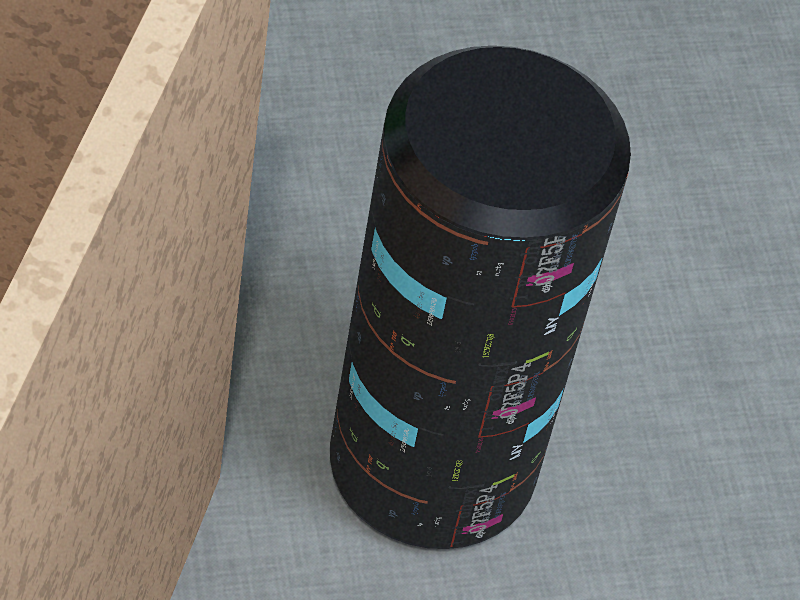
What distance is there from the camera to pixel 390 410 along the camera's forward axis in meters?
0.581

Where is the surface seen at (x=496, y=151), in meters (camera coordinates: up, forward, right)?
(0.031, 0.527, 0.020)

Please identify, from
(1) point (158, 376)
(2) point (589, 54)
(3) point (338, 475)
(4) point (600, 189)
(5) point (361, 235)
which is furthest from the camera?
(2) point (589, 54)

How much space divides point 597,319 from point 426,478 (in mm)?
98

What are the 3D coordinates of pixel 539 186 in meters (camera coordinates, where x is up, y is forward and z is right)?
(0.024, 0.522, 0.029)

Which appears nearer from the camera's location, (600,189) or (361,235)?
(600,189)

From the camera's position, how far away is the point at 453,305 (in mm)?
540

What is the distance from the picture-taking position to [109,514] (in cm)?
48.6

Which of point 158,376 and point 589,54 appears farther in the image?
point 589,54

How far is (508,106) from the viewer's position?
53.5 cm

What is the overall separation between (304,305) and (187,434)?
11.5cm

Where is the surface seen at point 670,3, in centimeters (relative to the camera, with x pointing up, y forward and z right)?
(8.8, 74.5, 8.0)

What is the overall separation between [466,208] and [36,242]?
145mm

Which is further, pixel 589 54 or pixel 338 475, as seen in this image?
pixel 589 54

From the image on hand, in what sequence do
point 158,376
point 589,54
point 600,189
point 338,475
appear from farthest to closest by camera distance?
1. point 589,54
2. point 338,475
3. point 600,189
4. point 158,376

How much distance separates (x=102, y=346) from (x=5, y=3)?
10.2 centimetres

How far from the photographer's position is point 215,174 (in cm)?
48.8

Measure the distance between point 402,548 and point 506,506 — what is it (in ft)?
0.096

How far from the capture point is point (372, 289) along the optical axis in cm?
56.0

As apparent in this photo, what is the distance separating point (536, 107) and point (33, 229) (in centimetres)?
11.5

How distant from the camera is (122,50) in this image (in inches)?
19.71

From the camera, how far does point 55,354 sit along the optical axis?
393 mm

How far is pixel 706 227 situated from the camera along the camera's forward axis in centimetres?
69.5
